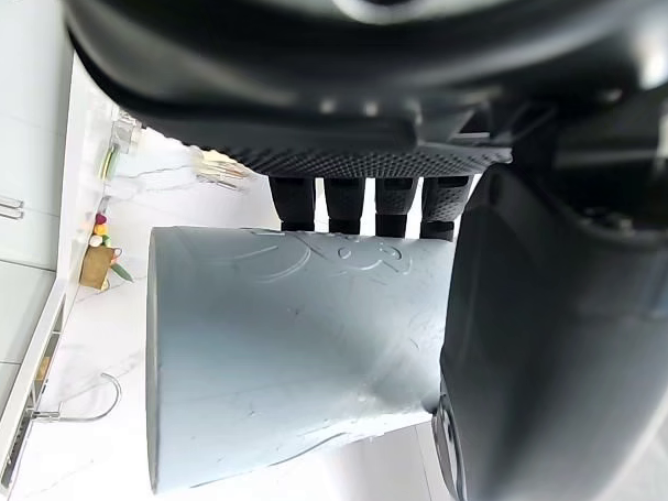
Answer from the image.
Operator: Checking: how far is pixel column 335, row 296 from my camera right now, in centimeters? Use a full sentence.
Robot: The distance from the camera to pixel column 335, row 296 is 8.9 cm.
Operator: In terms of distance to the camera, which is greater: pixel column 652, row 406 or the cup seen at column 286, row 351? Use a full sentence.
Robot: Of the pair pixel column 652, row 406 and the cup seen at column 286, row 351, the one farther out is the cup seen at column 286, row 351.
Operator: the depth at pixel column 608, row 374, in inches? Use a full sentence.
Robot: Pixel column 608, row 374 is at a depth of 1.8 in.
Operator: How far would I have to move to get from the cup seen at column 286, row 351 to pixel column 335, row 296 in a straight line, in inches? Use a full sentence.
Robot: Going straight from the cup seen at column 286, row 351 to pixel column 335, row 296 covers 0.8 in.
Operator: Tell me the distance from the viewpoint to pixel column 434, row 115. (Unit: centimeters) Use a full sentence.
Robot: Looking through the camera, pixel column 434, row 115 is about 5.3 cm away.
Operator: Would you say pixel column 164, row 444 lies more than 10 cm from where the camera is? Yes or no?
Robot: no
